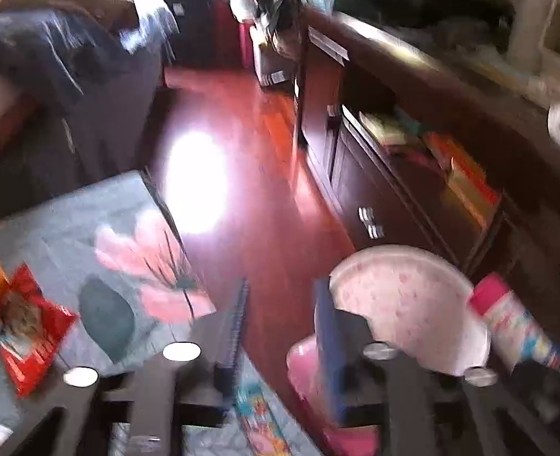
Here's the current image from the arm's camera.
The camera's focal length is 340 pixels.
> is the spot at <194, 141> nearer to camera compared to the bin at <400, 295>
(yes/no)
no
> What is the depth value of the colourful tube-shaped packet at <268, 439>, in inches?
7.9 in
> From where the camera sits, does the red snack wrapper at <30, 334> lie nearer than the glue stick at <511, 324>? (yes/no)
no
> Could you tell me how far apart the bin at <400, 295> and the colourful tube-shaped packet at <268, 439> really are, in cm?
34.8 cm
